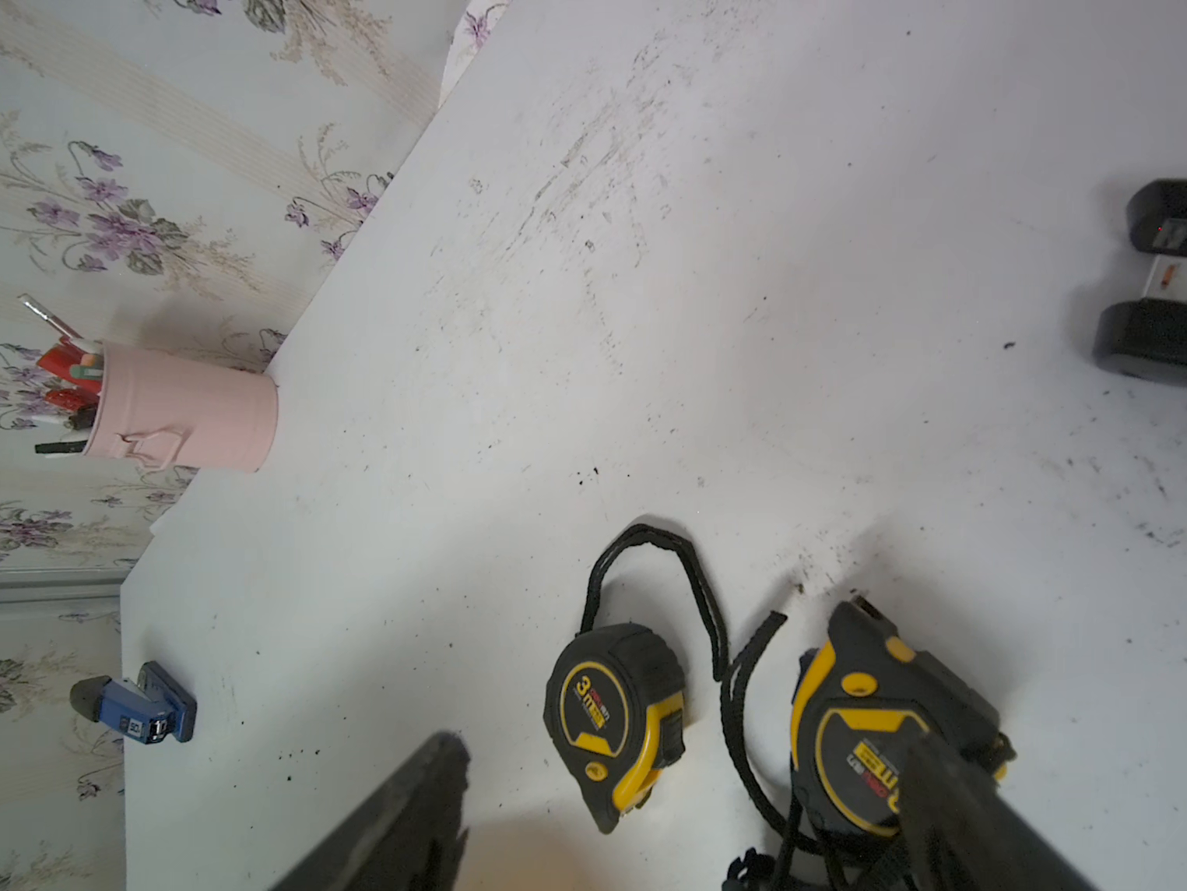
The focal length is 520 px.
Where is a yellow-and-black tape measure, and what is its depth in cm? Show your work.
Pixel: (613, 702)
Edges: (562, 652), (684, 701)
Size in the image = √((684 − 562)² + (701 − 652)²) = 131 px
Actual size ≈ 5.7 cm
Depth = focal length × actual size / size in the image = 520 × 5.7 / 131 = 22.6 cm
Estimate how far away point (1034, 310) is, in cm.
18.4
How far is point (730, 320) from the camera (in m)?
0.249
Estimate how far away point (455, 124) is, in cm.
39.5
